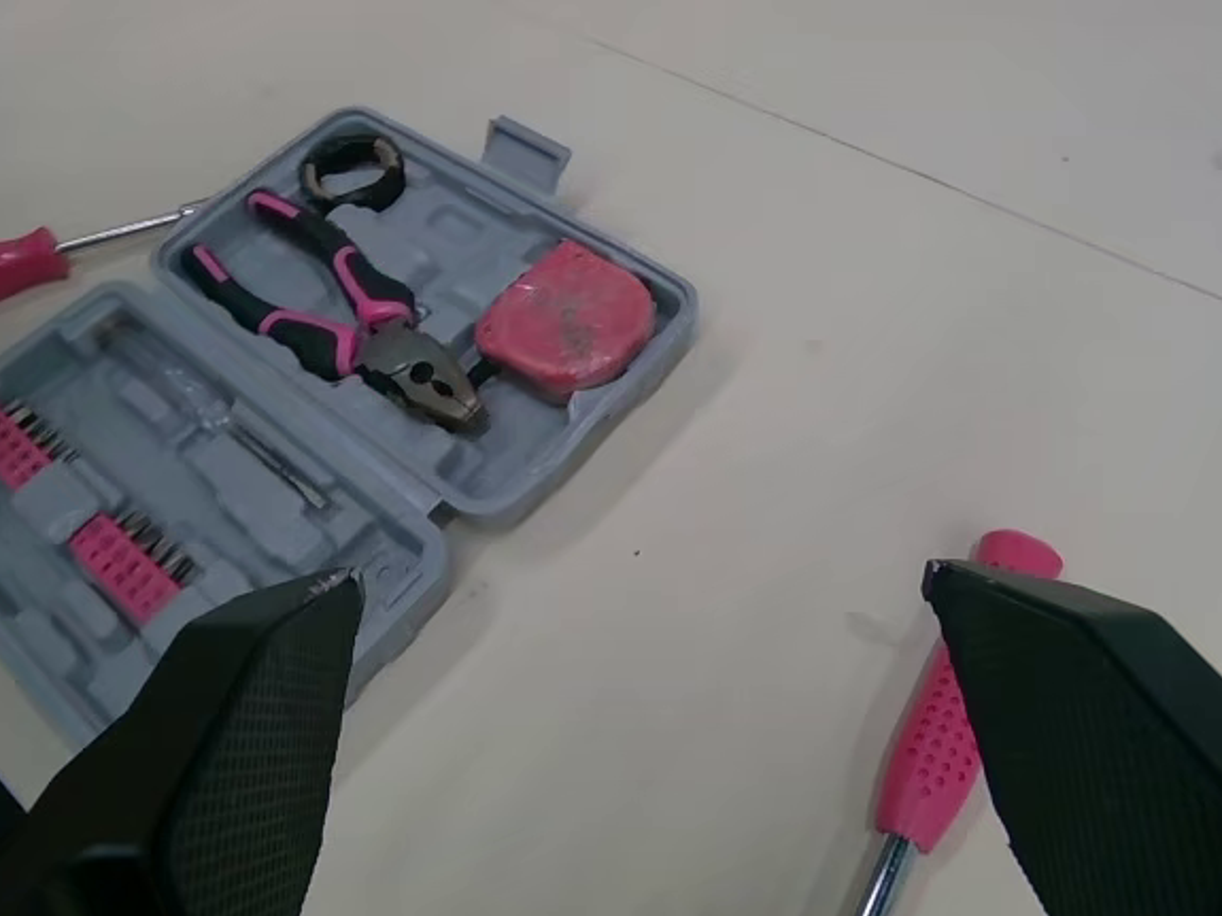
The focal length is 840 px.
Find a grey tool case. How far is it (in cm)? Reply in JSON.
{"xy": [277, 472], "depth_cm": 28.5}
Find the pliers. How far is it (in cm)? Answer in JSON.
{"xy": [400, 362], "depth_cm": 30.0}
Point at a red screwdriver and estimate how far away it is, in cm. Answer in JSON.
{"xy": [934, 764], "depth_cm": 22.5}
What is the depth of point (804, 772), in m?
0.24
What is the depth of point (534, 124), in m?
0.38
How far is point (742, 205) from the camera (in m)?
0.35
